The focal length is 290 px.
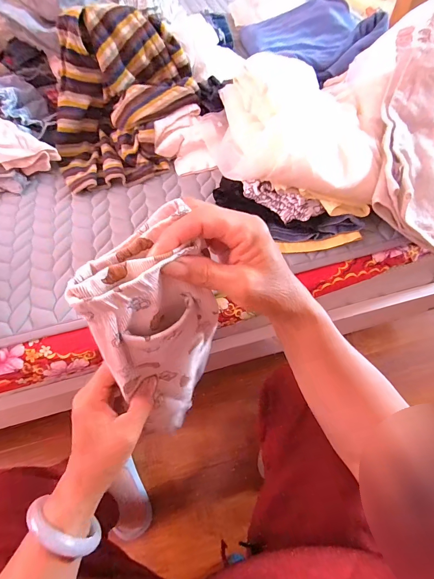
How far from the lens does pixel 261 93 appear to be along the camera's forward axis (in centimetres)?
45.3

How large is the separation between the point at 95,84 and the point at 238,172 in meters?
0.338

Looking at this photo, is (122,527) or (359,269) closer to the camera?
(359,269)

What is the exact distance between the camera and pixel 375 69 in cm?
51.4

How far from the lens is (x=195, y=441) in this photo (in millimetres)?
832

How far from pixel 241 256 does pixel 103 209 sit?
37.1 cm

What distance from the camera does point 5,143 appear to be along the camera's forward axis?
1.631ft

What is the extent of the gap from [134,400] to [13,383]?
27.1 centimetres

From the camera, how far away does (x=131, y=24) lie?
49.0 cm

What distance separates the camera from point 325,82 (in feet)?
1.963

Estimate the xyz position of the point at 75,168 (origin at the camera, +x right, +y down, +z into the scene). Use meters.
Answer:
(-0.263, -0.224, 0.545)

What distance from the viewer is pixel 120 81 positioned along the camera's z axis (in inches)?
20.61

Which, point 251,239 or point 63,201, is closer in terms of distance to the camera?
point 251,239

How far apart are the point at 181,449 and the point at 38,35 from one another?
3.108ft

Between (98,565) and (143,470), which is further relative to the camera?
(143,470)

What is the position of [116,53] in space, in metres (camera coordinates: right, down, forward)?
(-0.170, -0.399, 0.496)

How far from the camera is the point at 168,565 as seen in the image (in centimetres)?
66.9

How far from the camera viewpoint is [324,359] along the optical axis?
0.264m

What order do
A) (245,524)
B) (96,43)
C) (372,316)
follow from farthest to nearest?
(372,316) > (245,524) > (96,43)

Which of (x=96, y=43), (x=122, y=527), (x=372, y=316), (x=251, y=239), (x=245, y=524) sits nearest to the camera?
(x=251, y=239)

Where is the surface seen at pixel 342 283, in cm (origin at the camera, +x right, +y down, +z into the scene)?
(19.6, -1.0, 45.7)

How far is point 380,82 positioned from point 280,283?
49.4cm

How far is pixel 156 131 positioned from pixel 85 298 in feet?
1.431
